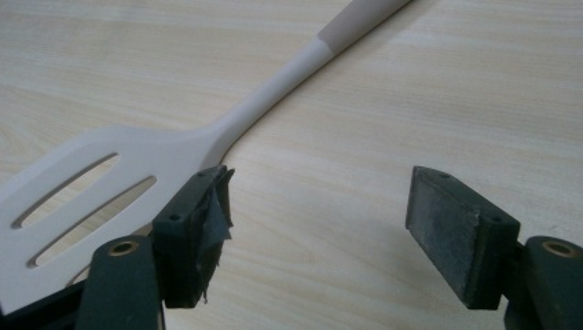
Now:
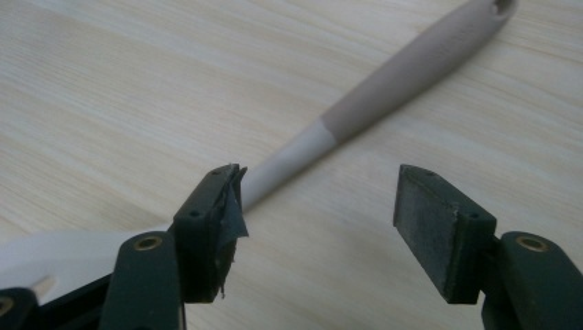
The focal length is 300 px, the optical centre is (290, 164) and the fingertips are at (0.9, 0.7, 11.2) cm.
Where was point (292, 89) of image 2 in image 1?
[294, 29]
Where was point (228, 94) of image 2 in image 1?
[244, 44]
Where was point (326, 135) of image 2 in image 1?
[324, 49]
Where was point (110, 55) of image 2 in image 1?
[155, 38]
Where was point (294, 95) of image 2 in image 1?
[297, 32]
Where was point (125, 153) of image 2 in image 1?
[167, 97]
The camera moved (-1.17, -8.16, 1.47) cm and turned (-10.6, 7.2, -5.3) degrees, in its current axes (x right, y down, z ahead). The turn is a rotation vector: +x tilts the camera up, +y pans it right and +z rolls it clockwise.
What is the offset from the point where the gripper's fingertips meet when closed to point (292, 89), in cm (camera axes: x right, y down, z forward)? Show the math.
Match in image 1: (294, 29)
Lens distortion: small
Corrected for the turn = (294, 29) rotated by (10.6, -7.2, 5.3) degrees = (271, -46)
Parallax in y = -46 − 89 = -135 px
Pixels from centre = -46 − 164 = -210 px
Depth = (focal length × move down − pixels from centre × move ahead) / parallax = (300 × (-8.16) − (-210) × 1.47) / (-135) = (-2448 − (-308.7)) / (-135) = -2139.3 / (-135) = 15.8 cm
Right of the camera = (x − centre x) × depth / focal length = (292 − 290) × 15.8 / 300 = 0.1 cm
Down from the camera = (y − centre y) × depth / focal length = (89 − 164) × 15.8 / 300 = -4.0 cm
From the fingertips = (right, down, depth) − fingertips = (0.1, -4.0, 15.8) − (0.9, 0.7, 11.2) = (-0.8, -4.7, 4.6) cm
Would closing now pinch that exact spot? no
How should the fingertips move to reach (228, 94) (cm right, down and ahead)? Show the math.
Match in image 1: (244, 44)
Lens distortion: small
Corrected for the turn = (244, 44) rotated by (10.6, -7.2, 5.3) degrees = (213, -37)
Parallax in y = -37 − 94 = -131 px
Pixels from centre = -37 − 164 = -201 px
Depth = (focal length × move down − pixels from centre × move ahead) / parallax = (300 × (-8.16) − (-201) × 1.47) / (-131) = (-2448 − (-295.47)) / (-131) = -2152.53 / (-131) = 16.4 cm
Right of the camera = (x − centre x) × depth / focal length = (228 − 290) × 16.4 / 300 = -3.4 cm
Down from the camera = (y − centre y) × depth / focal length = (94 − 164) × 16.4 / 300 = -3.8 cm
From the fingertips = (right, down, depth) − fingertips = (-3.4, -3.8, 16.4) − (0.9, 0.7, 11.2) = (-4.3, -4.5, 5.2) cm
Would closing now pinch that exact spot? no
